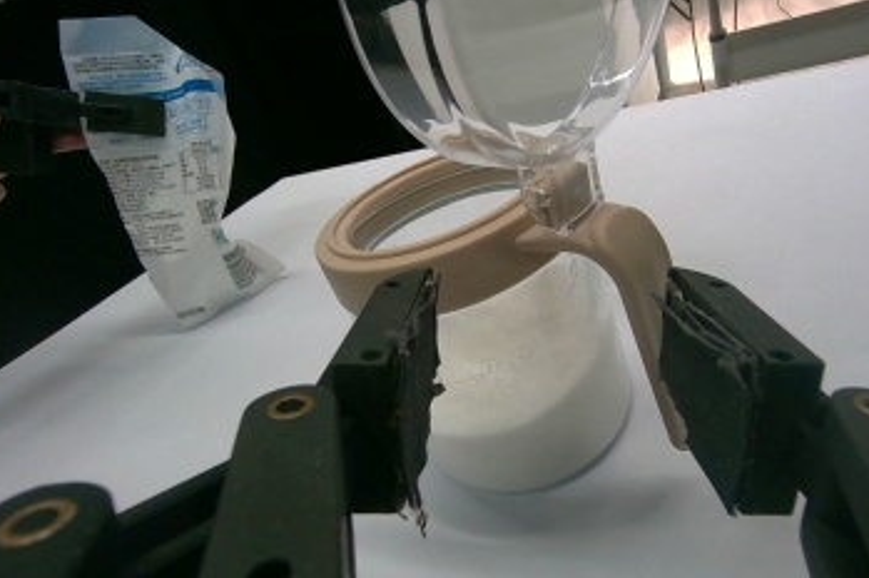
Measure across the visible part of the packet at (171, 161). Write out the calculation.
Real size ≈ 18.4 cm
Opposite edges: (125, 18), (219, 310)
Size in the image = √((219 − 125)² + (310 − 18)²) = 307 px
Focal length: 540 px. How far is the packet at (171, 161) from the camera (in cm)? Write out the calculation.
Depth = focal length × real size / size in the image = 540 × 18.4 / 307 = 32.4 cm
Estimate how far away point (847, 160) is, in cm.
28.5
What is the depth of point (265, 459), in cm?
5.9
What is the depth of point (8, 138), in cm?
31.8
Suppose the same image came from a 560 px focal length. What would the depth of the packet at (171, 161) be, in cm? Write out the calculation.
Depth = focal length × real size / size in the image = 560 × 18.4 / 307 = 33.6 cm
